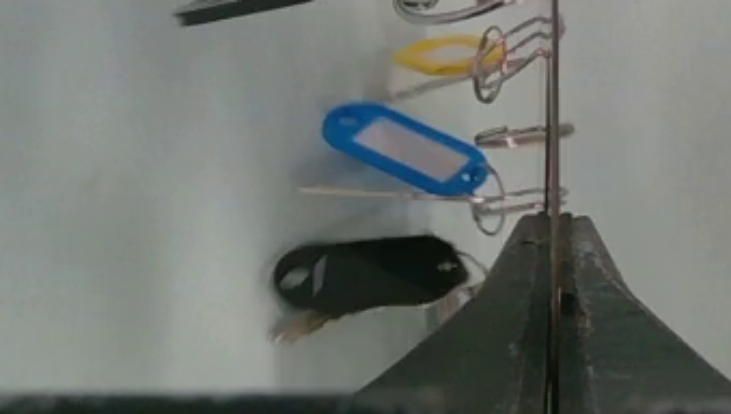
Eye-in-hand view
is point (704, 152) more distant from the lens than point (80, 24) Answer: Yes.
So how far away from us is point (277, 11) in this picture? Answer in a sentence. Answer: By my estimate, point (277, 11) is 26.1 centimeters from the camera.
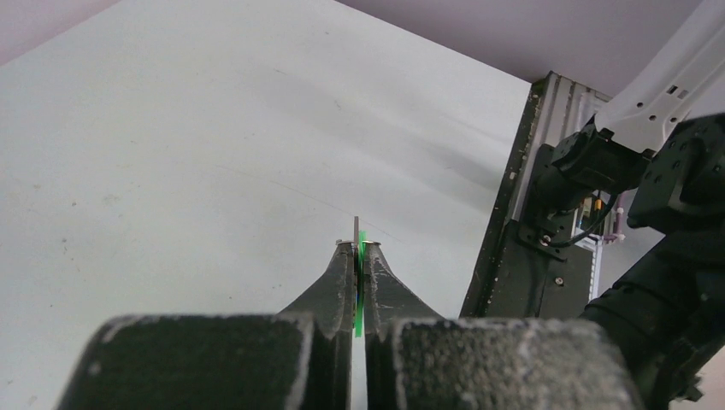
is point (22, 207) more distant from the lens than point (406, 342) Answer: Yes.
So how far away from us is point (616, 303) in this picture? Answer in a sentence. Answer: By my estimate, point (616, 303) is 22.4 centimeters from the camera.
